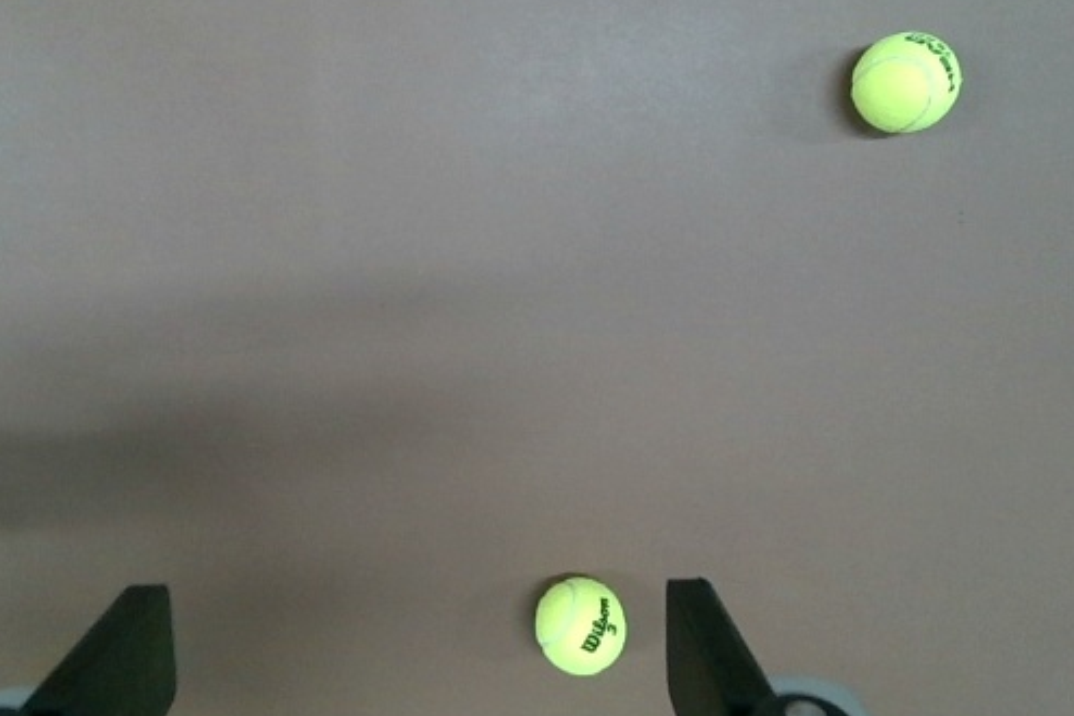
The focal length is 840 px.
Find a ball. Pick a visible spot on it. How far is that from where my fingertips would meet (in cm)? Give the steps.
Where the fingertips would meet: at (420, 593), depth ≈ 16.4 cm
Ball: at (908, 79), depth ≈ 53.9 cm
Forward = object depth - fingertip depth = 53.9 - 16.4 = 37.5 cm
Right of the fingertips ≈ 29.0 cm
Down from the fingertips ≈ -19.5 cm
Total distance = √(forward² + right² + down²) = √(37.5² + 29.0² + (-19.5)²) = 51.3 cm
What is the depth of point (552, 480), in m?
0.651
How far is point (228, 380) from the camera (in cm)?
64.5
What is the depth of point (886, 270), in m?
0.618
